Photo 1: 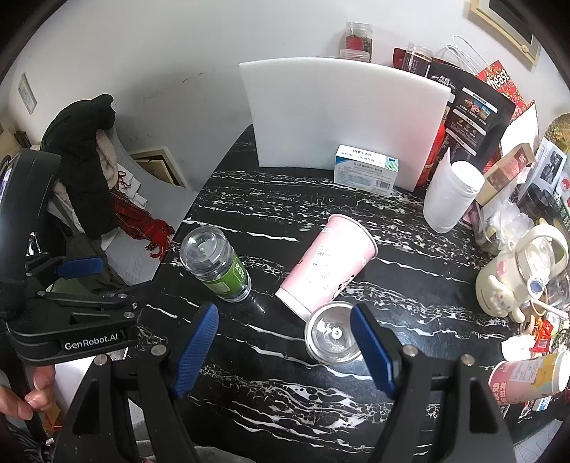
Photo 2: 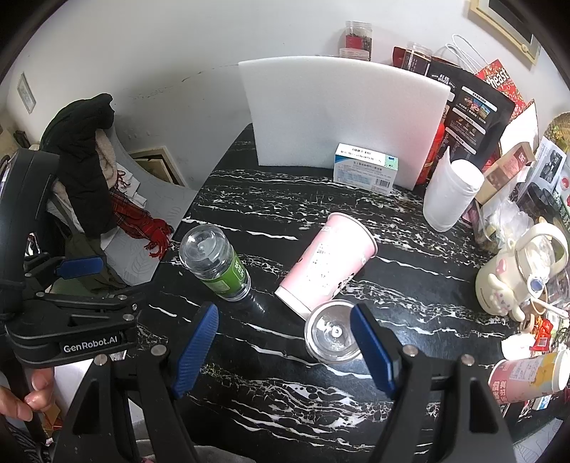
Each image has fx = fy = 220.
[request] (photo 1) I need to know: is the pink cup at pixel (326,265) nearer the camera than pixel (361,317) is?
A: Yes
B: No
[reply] B
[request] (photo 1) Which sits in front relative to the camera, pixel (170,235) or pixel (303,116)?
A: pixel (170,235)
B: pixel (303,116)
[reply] B
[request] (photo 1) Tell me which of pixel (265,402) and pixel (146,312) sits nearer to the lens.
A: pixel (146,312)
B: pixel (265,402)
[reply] B
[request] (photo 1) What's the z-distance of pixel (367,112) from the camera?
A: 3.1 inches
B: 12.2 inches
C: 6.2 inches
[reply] B
